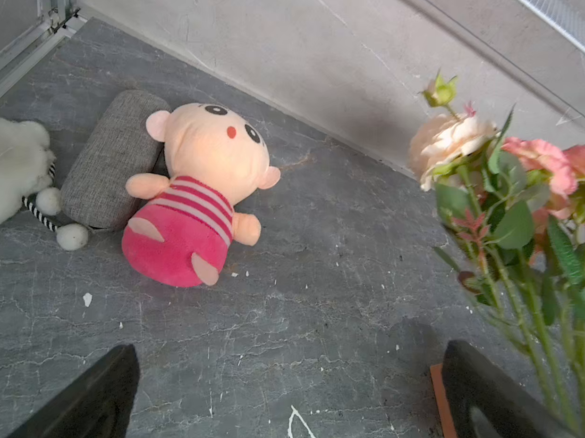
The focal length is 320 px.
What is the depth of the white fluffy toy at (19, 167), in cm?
26.7
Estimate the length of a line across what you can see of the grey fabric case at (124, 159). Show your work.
True size: about 15.4 cm
Opposite edges: (87, 225), (160, 97)
Size in the image = sqrt((160 - 87)^2 + (225 - 97)^2) = 147 px
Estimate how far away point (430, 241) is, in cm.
52.3
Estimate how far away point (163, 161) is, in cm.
33.5
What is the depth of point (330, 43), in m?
0.466
